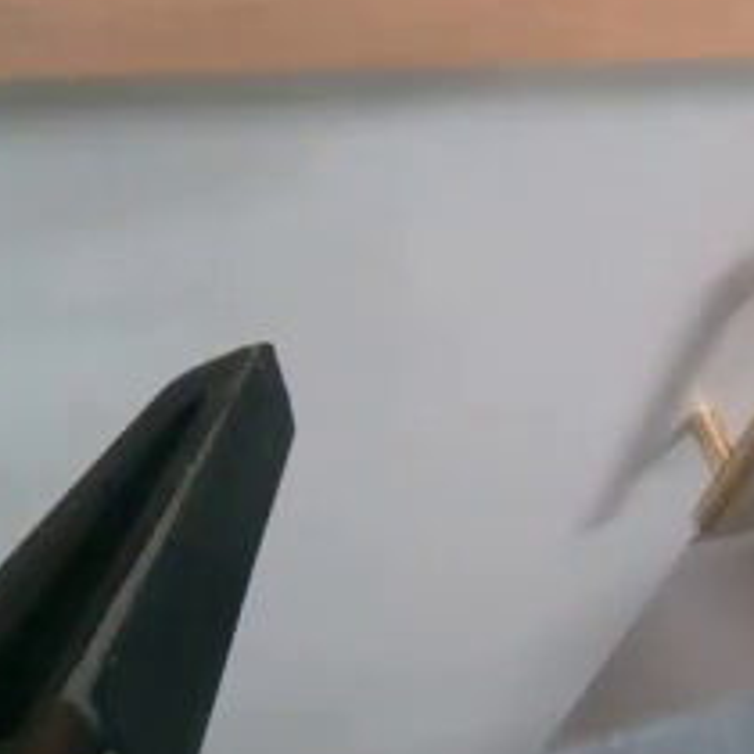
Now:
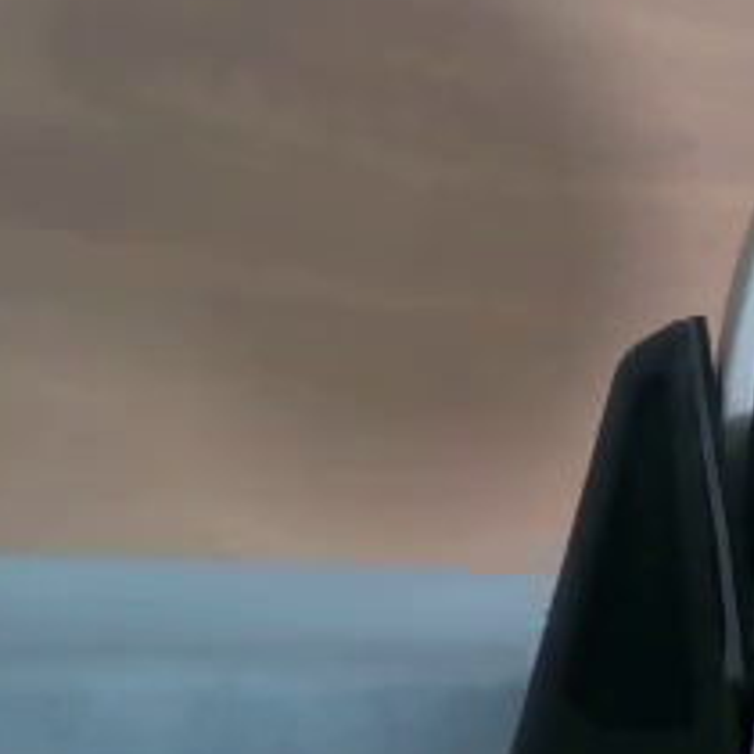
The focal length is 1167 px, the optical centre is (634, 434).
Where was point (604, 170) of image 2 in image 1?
out of view
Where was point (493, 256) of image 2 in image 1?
out of view
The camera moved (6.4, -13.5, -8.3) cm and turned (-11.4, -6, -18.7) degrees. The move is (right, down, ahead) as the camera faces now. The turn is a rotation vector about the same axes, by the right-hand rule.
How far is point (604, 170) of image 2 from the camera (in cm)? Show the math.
Same point in image 1: out of view, so can't triangulate
Depth by eye ≈ 28.5 cm
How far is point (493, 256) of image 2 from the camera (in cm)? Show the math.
Same point in image 1: out of view, so can't triangulate
Depth by eye ≈ 26.5 cm
